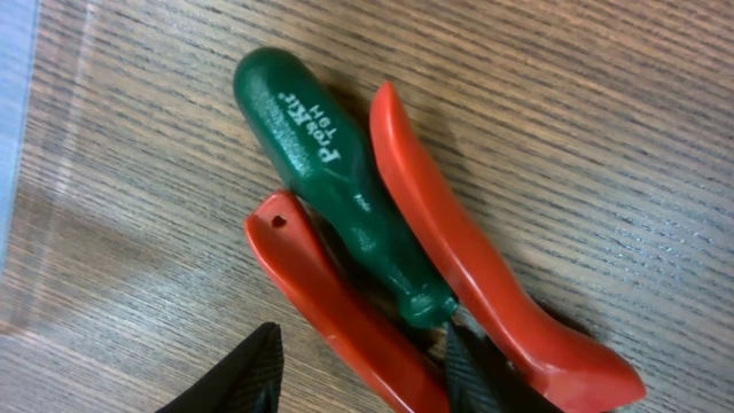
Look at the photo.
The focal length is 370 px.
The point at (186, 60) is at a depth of 95 mm.
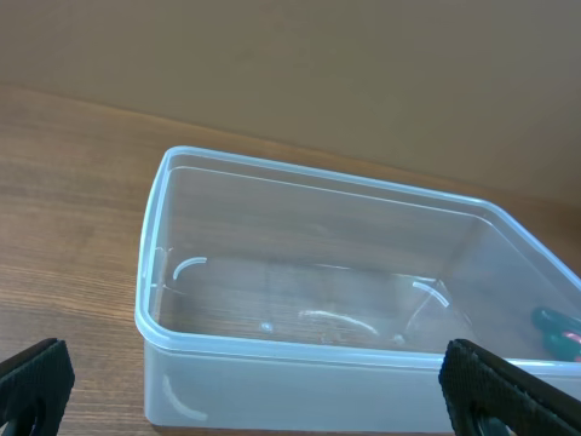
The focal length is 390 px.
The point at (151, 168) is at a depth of 446 mm.
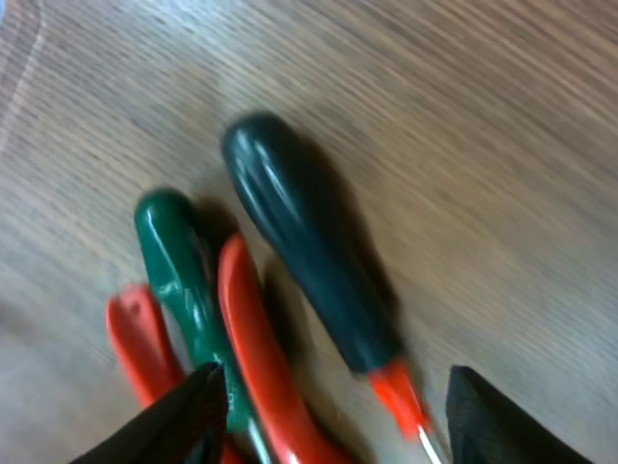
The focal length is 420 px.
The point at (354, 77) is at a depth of 115 mm.
